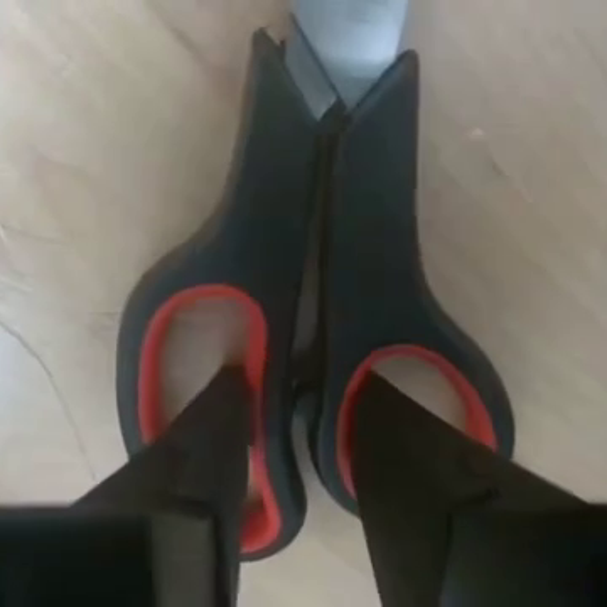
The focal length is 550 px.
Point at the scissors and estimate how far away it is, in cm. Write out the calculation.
Location: (319, 196)
Endpoints: (122, 319), (417, 243)
Span in pixels = √((417 − 122)² + (319 − 243)²) = 305 px
Real span ≈ 4.8 cm
Depth = focal length × real span / span in pixels = 550 × 4.8 / 305 = 8.7 cm
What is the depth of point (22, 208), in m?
0.087
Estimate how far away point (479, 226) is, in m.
0.081
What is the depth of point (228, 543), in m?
0.069
